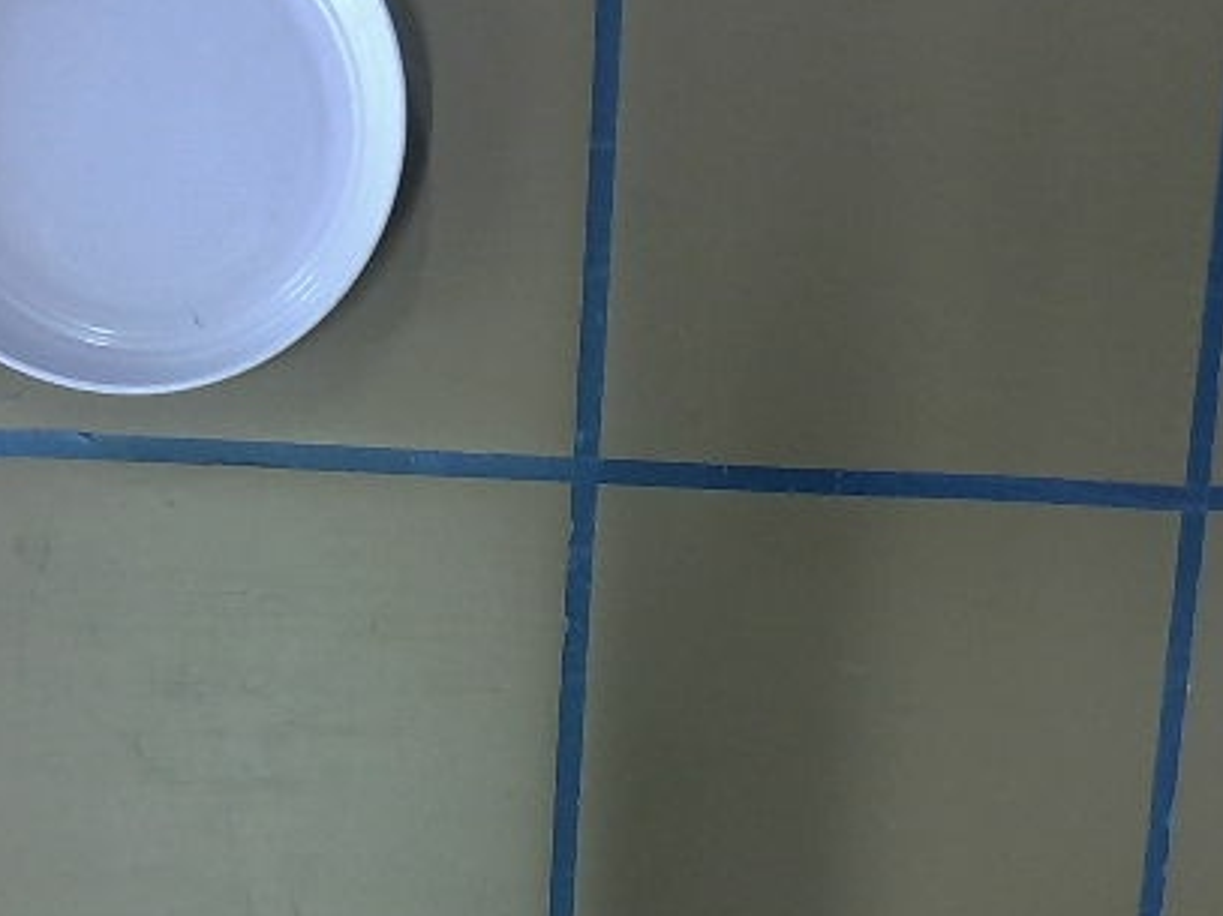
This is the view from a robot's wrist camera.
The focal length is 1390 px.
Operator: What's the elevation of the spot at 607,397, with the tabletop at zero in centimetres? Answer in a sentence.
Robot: Its height is 0.0 cm.
